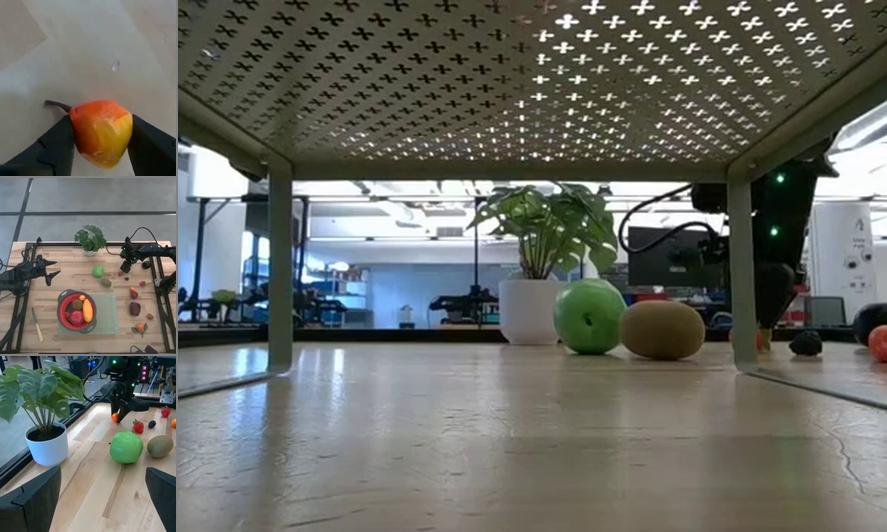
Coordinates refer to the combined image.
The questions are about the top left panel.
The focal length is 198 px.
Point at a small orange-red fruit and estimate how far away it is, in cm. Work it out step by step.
Position in the image: (102, 132)
Endpoints: (88, 102), (88, 161)
Apparent size = 161 - 102 = 59 px
Physical size ~ 2.8 cm
Depth = focal length * physical size / apparent size = 198 * 2.8 / 59 = 9.4 cm
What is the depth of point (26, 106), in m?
0.108
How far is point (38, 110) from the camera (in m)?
0.109
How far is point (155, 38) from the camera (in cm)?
11.3
